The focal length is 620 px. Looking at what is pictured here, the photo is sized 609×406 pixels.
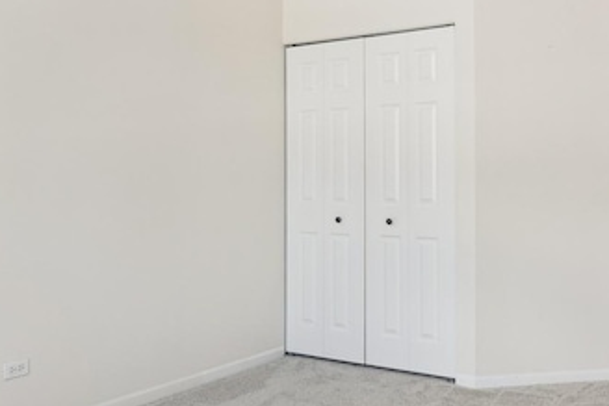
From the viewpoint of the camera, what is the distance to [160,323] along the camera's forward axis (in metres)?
3.63

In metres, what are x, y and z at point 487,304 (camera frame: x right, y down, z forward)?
(1.10, 0.61, 3.69)

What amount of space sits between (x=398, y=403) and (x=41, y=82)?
8.16 ft

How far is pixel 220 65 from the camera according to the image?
13.1 feet

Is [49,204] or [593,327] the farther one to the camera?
[593,327]

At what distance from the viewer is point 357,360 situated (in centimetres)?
423

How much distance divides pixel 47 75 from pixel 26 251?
0.85 metres

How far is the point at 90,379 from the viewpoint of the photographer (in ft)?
10.8

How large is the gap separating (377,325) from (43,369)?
2.03 metres

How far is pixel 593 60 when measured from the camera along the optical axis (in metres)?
3.70

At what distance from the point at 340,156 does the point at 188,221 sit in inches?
45.0

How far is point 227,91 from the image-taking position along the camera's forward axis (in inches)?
159

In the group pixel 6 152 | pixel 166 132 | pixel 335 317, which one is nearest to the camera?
pixel 6 152

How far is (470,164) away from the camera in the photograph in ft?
12.1

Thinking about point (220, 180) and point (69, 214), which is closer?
point (69, 214)

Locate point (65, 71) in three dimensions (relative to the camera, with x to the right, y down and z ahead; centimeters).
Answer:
(-117, -65, 315)

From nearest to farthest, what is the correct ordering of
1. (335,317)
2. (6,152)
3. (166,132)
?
(6,152) < (166,132) < (335,317)

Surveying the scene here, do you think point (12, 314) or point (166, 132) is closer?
point (12, 314)

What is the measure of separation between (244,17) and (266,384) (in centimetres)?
238

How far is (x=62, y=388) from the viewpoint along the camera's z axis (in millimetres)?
3178

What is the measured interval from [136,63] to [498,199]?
222cm

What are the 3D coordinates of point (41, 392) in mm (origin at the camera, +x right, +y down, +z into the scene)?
(-1258, 911, 3093)

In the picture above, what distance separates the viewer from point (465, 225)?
3717mm
